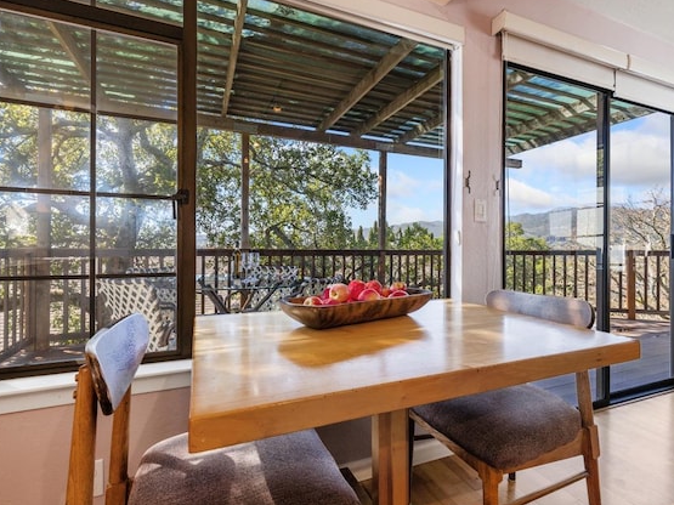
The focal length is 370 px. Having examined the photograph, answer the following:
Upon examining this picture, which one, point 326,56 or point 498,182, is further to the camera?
point 326,56

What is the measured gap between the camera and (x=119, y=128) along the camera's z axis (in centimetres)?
150

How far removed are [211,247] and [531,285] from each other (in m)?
3.15

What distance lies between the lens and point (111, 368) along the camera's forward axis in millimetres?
755

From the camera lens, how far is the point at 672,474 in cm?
165

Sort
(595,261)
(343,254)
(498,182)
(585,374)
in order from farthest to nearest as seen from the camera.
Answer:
1. (343,254)
2. (595,261)
3. (498,182)
4. (585,374)

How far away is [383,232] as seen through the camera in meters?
4.65

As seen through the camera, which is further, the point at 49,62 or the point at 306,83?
the point at 306,83

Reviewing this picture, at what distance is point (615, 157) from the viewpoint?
255cm

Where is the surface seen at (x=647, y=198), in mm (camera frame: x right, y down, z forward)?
(2409, -419, 2740)

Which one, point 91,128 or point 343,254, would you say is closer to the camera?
point 91,128

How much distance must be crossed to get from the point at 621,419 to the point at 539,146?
5.95ft

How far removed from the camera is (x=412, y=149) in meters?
4.31

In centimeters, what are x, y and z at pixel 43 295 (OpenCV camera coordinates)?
(-111, 16, 143)

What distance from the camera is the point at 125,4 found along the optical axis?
1.48 m

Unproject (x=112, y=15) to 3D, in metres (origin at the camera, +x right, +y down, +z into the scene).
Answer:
(-0.87, -0.92, 1.45)

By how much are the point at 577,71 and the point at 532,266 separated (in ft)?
4.23

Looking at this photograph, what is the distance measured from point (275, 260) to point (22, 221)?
2930mm

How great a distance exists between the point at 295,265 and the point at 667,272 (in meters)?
3.47

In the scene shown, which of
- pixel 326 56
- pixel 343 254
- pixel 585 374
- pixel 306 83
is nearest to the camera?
pixel 585 374

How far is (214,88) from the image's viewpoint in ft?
11.3

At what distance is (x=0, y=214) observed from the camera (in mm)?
1361

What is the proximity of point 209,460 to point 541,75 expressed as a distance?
8.39 ft
